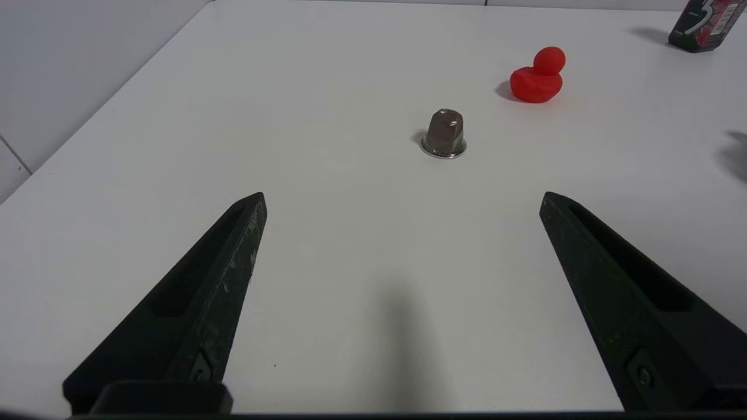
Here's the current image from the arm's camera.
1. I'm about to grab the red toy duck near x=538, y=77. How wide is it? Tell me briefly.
To grasp the red toy duck near x=538, y=77, the gripper must open about 3.8 centimetres.
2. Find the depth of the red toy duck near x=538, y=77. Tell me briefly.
The red toy duck near x=538, y=77 appears at a camera distance of 38.9 centimetres.
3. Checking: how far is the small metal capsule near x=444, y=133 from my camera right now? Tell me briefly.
From the lens, the small metal capsule near x=444, y=133 is about 32.2 centimetres away.
